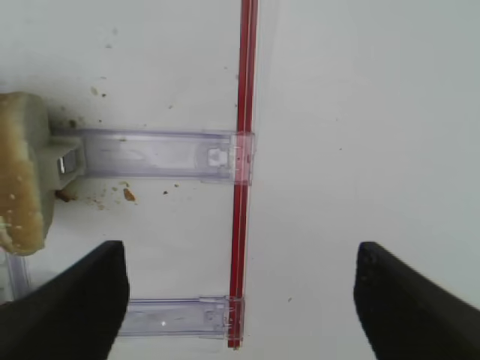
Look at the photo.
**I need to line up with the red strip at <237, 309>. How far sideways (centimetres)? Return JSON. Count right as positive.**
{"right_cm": -0.3}

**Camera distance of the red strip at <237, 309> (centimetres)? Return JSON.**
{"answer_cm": 30.2}

